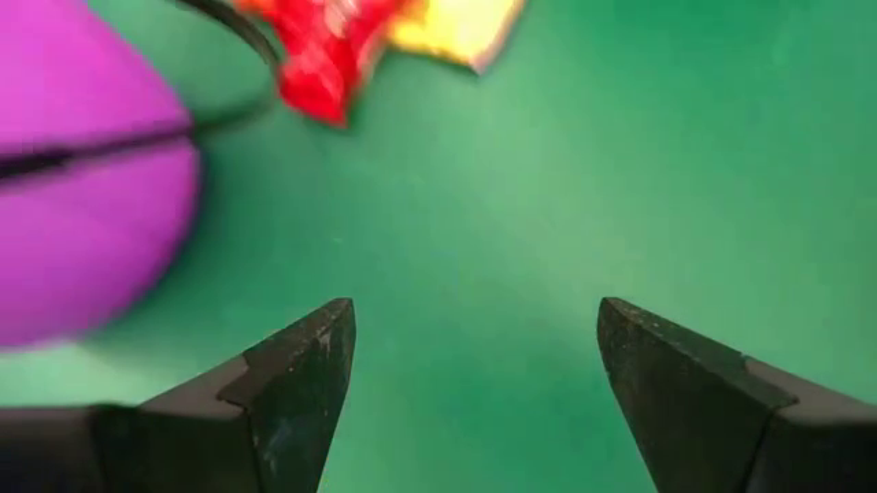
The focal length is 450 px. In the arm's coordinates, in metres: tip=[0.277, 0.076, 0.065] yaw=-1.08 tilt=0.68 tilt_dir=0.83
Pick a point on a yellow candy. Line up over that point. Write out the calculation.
Yellow candy: at (452, 29)
Going straight down, the gripper lands at: (510, 337)
Error right in the image ≈ -0.018 m
Error up in the image ≈ 0.138 m
Image right, in the arm's axes = (cos(yaw), sin(yaw)) = (cos(-1.08), sin(-1.08)) = (0.471, -0.882)
Image up, in the arm's axes = (-sin(yaw), cos(yaw)) = (0.882, 0.471)
Move = error right × image right + error up × image up = -0.018 × (0.471, -0.882) + 0.138 × (0.882, 0.471) = (0.113, 0.081) m
Goal = tip + move = (0.277, 0.076) + (0.113, 0.081) = (0.390, 0.157) m
Distance to move = √(0.113² + 0.081²) = 0.139 m
Already lined up (within 0.02 m)? 0.139 ≥ 0.02, so no
